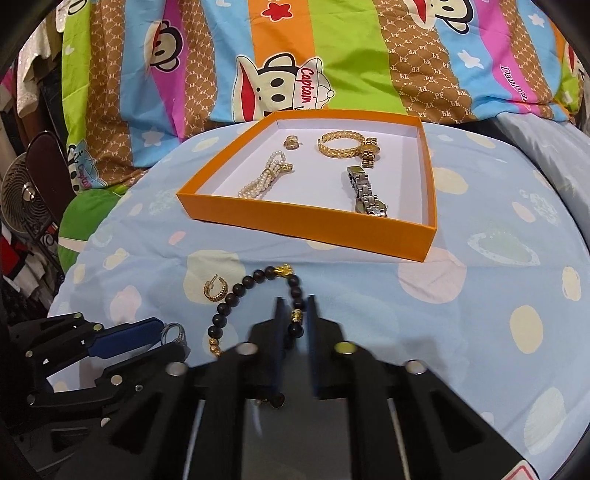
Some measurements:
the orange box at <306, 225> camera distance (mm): 148
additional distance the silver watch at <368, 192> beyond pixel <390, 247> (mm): 35
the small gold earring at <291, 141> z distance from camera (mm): 266
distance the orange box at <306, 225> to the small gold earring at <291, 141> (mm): 169
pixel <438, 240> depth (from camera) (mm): 139
